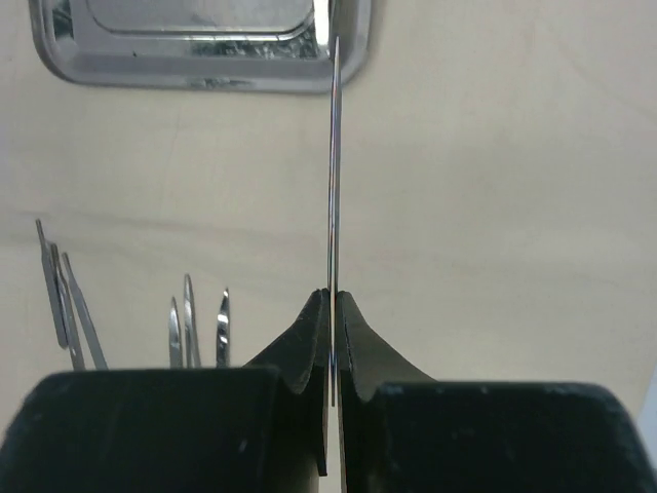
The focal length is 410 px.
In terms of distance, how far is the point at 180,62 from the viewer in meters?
0.27

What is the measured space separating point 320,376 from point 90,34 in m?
0.33

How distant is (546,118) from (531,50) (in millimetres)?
38

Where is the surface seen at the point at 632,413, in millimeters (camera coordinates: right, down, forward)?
(194, 105, 262)

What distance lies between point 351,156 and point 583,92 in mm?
136

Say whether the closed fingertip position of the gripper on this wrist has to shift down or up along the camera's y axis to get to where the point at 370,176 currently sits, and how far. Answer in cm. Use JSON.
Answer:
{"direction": "up", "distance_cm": 6.8}

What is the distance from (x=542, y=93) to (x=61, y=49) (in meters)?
0.33

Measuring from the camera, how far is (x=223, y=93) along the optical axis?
272 millimetres

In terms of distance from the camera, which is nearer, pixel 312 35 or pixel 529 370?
pixel 312 35

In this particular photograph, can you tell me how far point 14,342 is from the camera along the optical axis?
0.39 metres

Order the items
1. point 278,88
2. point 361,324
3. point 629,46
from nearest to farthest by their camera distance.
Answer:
point 361,324 → point 629,46 → point 278,88

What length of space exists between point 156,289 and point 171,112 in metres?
0.14

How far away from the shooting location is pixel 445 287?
10.59 inches

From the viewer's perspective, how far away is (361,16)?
237 mm

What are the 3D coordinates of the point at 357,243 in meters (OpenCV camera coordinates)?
(0.014, -0.006, 0.276)

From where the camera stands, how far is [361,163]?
0.858 ft

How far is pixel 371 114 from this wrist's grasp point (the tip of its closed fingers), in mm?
148

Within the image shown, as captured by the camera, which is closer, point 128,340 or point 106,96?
point 106,96

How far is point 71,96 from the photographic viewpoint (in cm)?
30.2

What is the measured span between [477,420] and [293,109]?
25.9 centimetres

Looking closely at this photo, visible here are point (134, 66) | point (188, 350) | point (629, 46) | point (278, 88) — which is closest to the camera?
point (629, 46)

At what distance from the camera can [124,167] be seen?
30.7 centimetres

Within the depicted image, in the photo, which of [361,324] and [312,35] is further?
[312,35]

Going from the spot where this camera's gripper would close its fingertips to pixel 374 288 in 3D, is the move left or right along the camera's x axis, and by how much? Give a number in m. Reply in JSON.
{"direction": "right", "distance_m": 0.027}

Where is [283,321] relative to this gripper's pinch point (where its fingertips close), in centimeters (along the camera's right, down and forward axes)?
(-3.9, 3.4, 15.7)

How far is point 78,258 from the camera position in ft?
1.12

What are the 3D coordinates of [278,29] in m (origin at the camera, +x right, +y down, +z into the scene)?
(-0.037, -0.141, 0.252)
